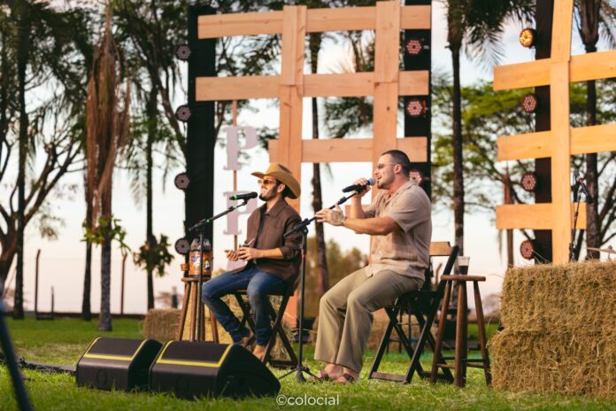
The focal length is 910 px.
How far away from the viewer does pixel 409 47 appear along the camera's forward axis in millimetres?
9656

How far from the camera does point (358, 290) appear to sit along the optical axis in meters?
5.36

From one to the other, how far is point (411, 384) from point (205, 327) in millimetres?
3350

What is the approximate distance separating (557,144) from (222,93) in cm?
367

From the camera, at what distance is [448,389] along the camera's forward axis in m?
5.03

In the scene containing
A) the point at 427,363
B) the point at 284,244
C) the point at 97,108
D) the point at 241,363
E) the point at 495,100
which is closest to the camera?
the point at 241,363

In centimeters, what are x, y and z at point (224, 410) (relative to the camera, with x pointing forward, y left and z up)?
(392, 36, -88)

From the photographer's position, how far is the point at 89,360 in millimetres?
4961

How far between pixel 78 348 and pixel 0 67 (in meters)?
11.2

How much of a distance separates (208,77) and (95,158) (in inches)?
125

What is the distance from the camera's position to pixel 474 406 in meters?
4.30

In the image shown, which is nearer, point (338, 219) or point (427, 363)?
point (338, 219)

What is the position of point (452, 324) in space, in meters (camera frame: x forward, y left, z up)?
(11.04, -1.75, -1.44)

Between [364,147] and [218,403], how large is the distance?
5.84 m

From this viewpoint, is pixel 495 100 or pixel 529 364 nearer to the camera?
pixel 529 364

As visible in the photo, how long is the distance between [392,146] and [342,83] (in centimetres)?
92

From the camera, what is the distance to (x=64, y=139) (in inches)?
799

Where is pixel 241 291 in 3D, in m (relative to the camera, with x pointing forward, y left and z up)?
(6.27, 0.46, -0.59)

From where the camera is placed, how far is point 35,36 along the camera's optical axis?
63.9 feet

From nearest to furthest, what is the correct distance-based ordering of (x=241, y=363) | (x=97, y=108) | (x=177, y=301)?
1. (x=241, y=363)
2. (x=97, y=108)
3. (x=177, y=301)

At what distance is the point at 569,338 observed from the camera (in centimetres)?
473

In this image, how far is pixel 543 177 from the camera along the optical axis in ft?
31.0
